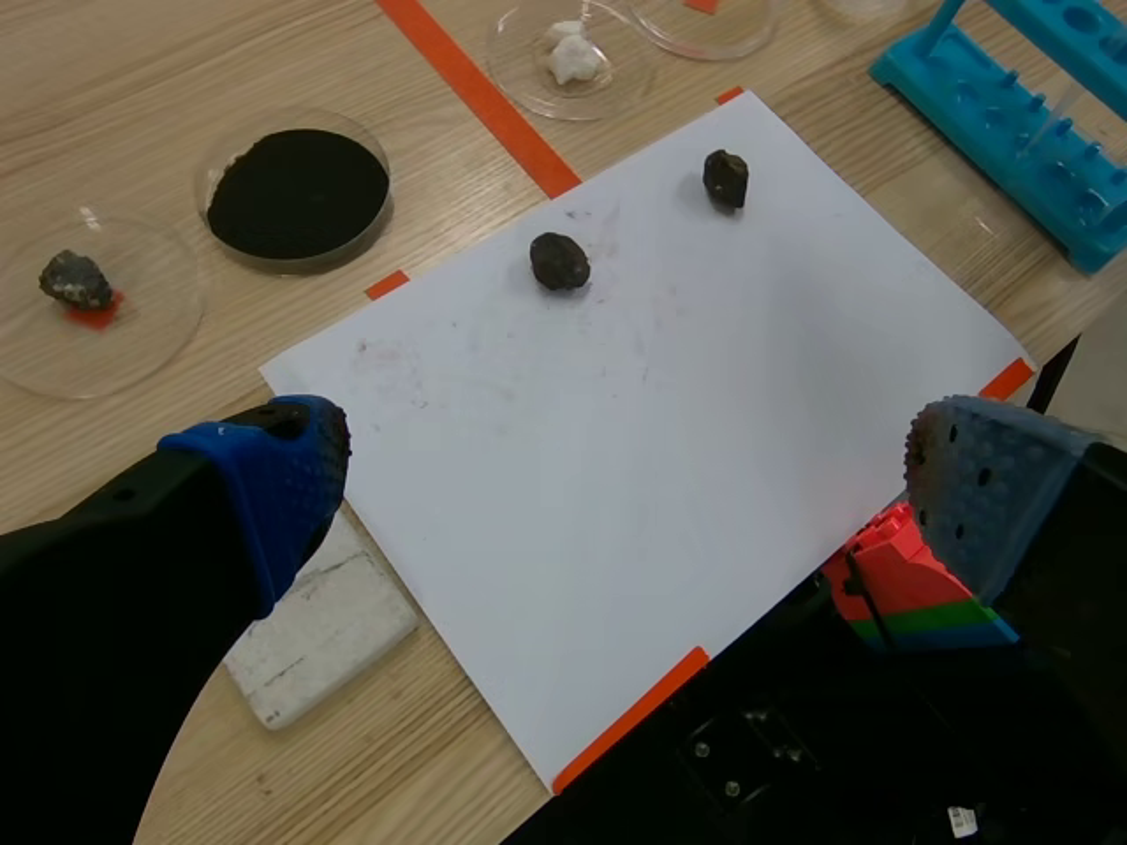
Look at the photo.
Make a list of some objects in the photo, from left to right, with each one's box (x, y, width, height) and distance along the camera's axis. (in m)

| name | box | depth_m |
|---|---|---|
| petri dish | [0, 208, 204, 192] | 0.287 |
| dark brown rock | [39, 250, 74, 62] | 0.280 |
| red plastic part | [63, 290, 62, 41] | 0.294 |
| petri dish | [194, 107, 199, 169] | 0.324 |
| black powder | [208, 129, 181, 132] | 0.324 |
| white rectangular block | [225, 514, 192, 215] | 0.249 |
| white paper sheet | [264, 93, 759, 690] | 0.295 |
| petri dish | [486, 0, 167, 121] | 0.371 |
| dark brown rock | [530, 232, 60, 58] | 0.309 |
| white chunk | [544, 19, 41, 29] | 0.364 |
| white chunk | [549, 35, 51, 49] | 0.357 |
| red plastic part | [553, 646, 157, 150] | 0.266 |
| dark brown rock | [703, 150, 45, 59] | 0.333 |
| red plastic part | [822, 503, 150, 118] | 0.291 |
| blue test tube rack | [872, 0, 255, 273] | 0.359 |

